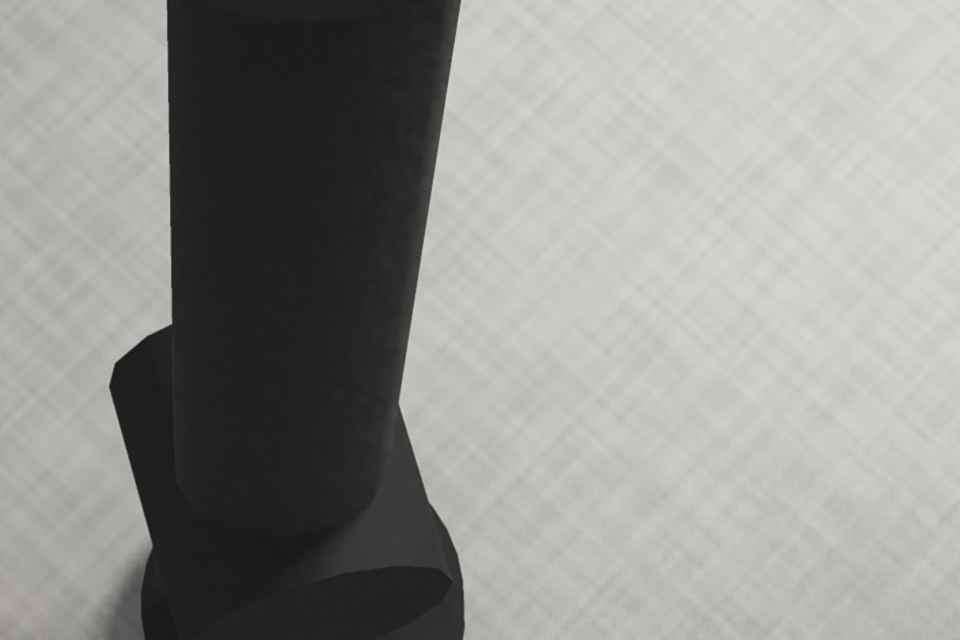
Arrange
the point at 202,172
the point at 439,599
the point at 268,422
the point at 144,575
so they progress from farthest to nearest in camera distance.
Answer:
the point at 144,575 > the point at 439,599 > the point at 268,422 > the point at 202,172

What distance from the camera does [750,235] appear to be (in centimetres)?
135.4

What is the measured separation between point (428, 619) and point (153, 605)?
0.329 ft

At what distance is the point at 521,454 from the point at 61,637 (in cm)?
18.6

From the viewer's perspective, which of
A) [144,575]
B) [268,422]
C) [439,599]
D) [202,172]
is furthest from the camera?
[144,575]

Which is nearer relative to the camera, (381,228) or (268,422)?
(381,228)

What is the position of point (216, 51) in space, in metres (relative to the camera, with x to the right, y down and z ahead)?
(-0.060, -0.061, 0.788)

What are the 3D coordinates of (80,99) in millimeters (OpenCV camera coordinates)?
(-158, -87, 1376)

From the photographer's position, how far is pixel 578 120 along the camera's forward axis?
4.500ft

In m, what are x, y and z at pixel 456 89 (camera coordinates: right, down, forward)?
(-0.009, -0.091, 1.377)

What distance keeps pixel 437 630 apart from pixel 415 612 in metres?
0.114

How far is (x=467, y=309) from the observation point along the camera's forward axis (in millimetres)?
1344

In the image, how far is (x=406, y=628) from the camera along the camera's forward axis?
126.4cm

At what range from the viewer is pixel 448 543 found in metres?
1.277

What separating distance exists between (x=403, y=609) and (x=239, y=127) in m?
0.356

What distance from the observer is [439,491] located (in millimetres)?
1318

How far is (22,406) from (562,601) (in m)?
0.220

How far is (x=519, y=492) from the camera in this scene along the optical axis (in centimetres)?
131.8

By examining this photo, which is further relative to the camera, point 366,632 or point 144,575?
point 144,575

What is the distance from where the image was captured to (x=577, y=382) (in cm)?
133.3

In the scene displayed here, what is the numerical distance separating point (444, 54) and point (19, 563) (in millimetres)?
540

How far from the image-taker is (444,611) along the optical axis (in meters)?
1.266

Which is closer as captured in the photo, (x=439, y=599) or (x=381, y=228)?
(x=381, y=228)
